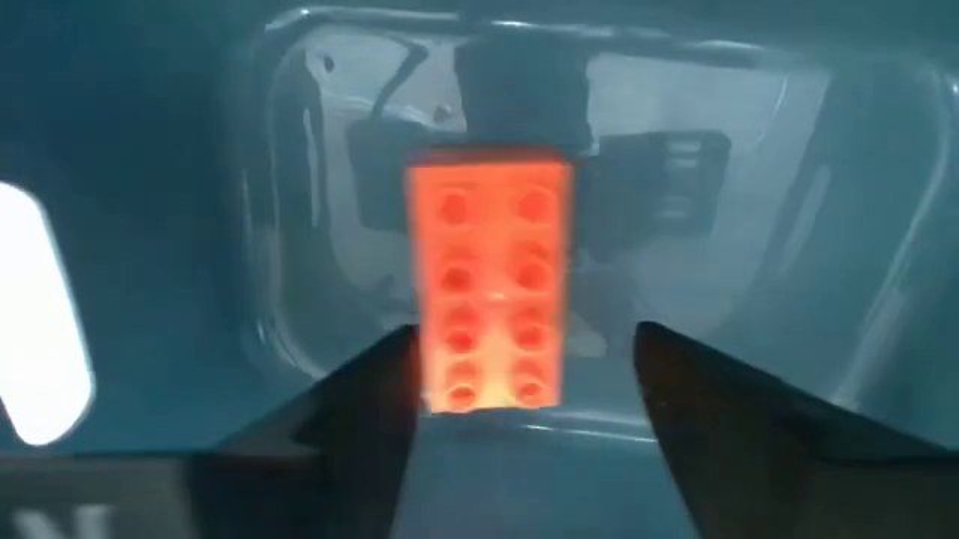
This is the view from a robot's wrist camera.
(1) Checking: how far is the orange two-by-four brick near 487,202 from my camera right now? In centimeters, please. Format: JSON
Solution: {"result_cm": 9}
(2) According to the camera on the gripper, do we move up or down to point at the orange two-by-four brick near 487,202? Format: JSON
Solution: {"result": "up"}
(3) How far do I shift left or right to line up with the orange two-by-four brick near 487,202? In centimeters, please. Format: JSON Positive means right.
Solution: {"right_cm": -1}
